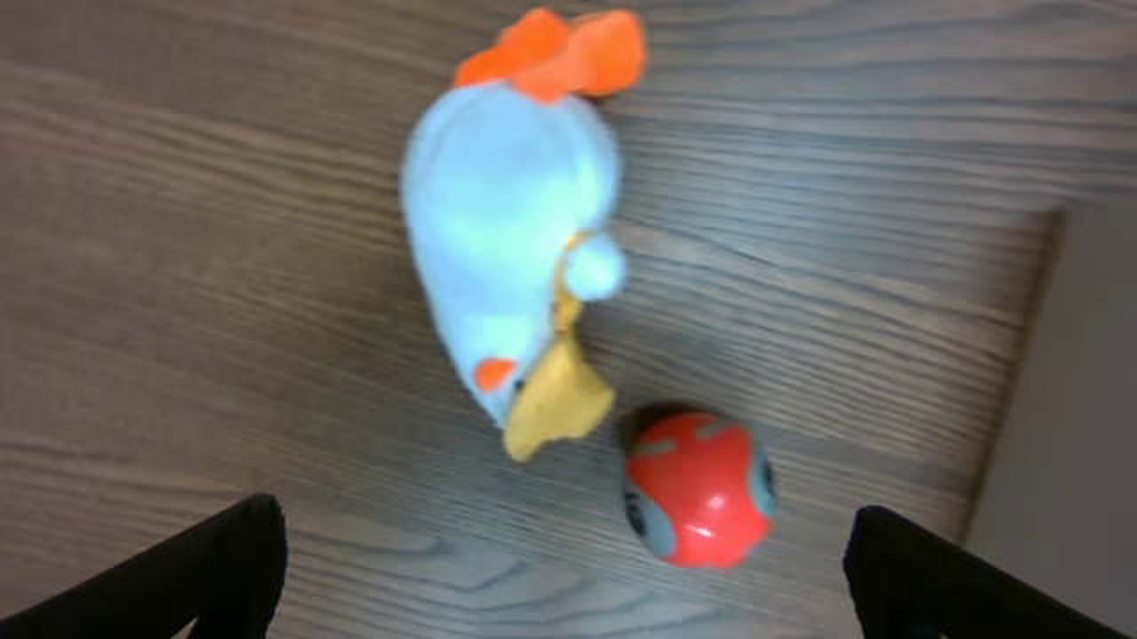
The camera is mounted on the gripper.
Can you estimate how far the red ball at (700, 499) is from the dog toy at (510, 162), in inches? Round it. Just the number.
5

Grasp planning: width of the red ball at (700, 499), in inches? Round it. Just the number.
2

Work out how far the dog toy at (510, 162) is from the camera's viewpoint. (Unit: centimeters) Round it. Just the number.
17

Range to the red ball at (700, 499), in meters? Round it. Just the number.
0.20

